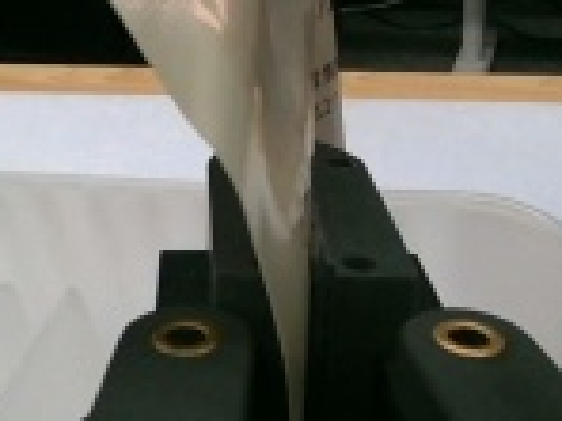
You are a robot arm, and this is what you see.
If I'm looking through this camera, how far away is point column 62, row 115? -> About 0.407 meters.
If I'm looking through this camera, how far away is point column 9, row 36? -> About 1.522 meters.
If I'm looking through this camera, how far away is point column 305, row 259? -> About 0.088 meters.
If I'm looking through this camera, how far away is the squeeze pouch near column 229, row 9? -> About 0.079 meters.
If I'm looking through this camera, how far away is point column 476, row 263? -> About 0.185 meters.
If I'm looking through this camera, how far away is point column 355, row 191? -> About 0.098 meters.
